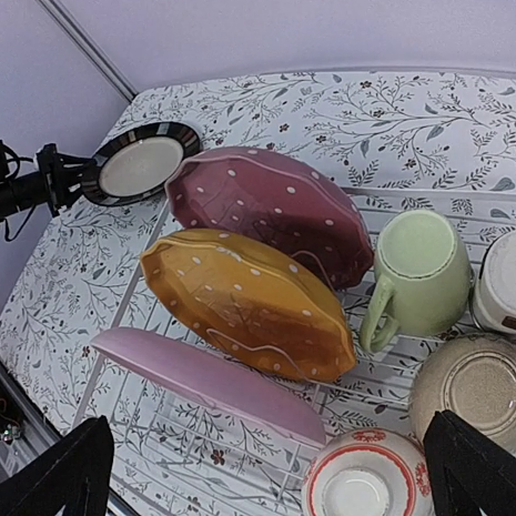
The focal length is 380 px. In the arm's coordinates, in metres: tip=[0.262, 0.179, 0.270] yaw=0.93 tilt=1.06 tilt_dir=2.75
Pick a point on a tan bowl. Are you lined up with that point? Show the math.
Tan bowl: pixel (479, 377)
Where the gripper would land, going straight down: (380, 446)
Error right in the image ≈ 0.078 m
Error up in the image ≈ 0.034 m
Image right, in the arm's axes = (cos(yaw), sin(yaw)) = (cos(0.93), sin(0.93)) = (0.598, 0.802)
Image up, in the arm's axes = (-sin(yaw), cos(yaw)) = (-0.802, 0.598)
Move = error right · image right + error up · image up = 0.078 · (0.598, 0.802) + 0.034 · (-0.802, 0.598) = (0.019, 0.083) m
Target = tip + move = (0.262, 0.179) + (0.019, 0.083) = (0.281, 0.262) m
Length of the move = √(0.019² + 0.083²) = 0.085 m
Lined up (within 0.02 m)? 0.085 ≥ 0.02, so no
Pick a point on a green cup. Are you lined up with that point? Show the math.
Green cup: pixel (423, 269)
Where the gripper would land, going straight down: (380, 446)
Error right in the image ≈ 0.052 m
Error up in the image ≈ 0.105 m
Image right, in the arm's axes = (cos(yaw), sin(yaw)) = (cos(0.93), sin(0.93)) = (0.598, 0.802)
Image up, in the arm's axes = (-sin(yaw), cos(yaw)) = (-0.802, 0.598)
Move = error right · image right + error up · image up = 0.052 · (0.598, 0.802) + 0.105 · (-0.802, 0.598) = (-0.053, 0.104) m
Target = tip + move = (0.262, 0.179) + (-0.053, 0.104) = (0.209, 0.283) m
Length of the move = √((-0.053)² + 0.104²) = 0.117 m
Lined up (within 0.02 m)? 0.117 ≥ 0.02, so no
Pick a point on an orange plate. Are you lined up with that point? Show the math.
Orange plate: pixel (243, 294)
Where the gripper would land, going straight down: (380, 446)
Error right in the image ≈ -0.084 m
Error up in the image ≈ 0.123 m
Image right, in the arm's axes = (cos(yaw), sin(yaw)) = (cos(0.93), sin(0.93)) = (0.598, 0.802)
Image up, in the arm's axes = (-sin(yaw), cos(yaw)) = (-0.802, 0.598)
Move = error right · image right + error up · image up = -0.084 · (0.598, 0.802) + 0.123 · (-0.802, 0.598) = (-0.149, 0.006) m
Target = tip + move = (0.262, 0.179) + (-0.149, 0.006) = (0.113, 0.185) m
Length of the move = √((-0.149)² + 0.006²) = 0.149 m
Lined up (within 0.02 m)? 0.149 ≥ 0.02, so no
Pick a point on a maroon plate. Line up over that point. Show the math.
Maroon plate: pixel (263, 194)
Where the gripper would land, going straight down: (380, 446)
Error right in the image ≈ -0.054 m
Error up in the image ≈ 0.194 m
Image right, in the arm's axes = (cos(yaw), sin(yaw)) = (cos(0.93), sin(0.93)) = (0.598, 0.802)
Image up, in the arm's axes = (-sin(yaw), cos(yaw)) = (-0.802, 0.598)
Move = error right · image right + error up · image up = -0.054 · (0.598, 0.802) + 0.194 · (-0.802, 0.598) = (-0.188, 0.073) m
Target = tip + move = (0.262, 0.179) + (-0.188, 0.073) = (0.074, 0.252) m
Length of the move = √((-0.188)² + 0.073²) = 0.202 m
Lined up before moving (within 0.02 m)? 0.202 ≥ 0.02, so no
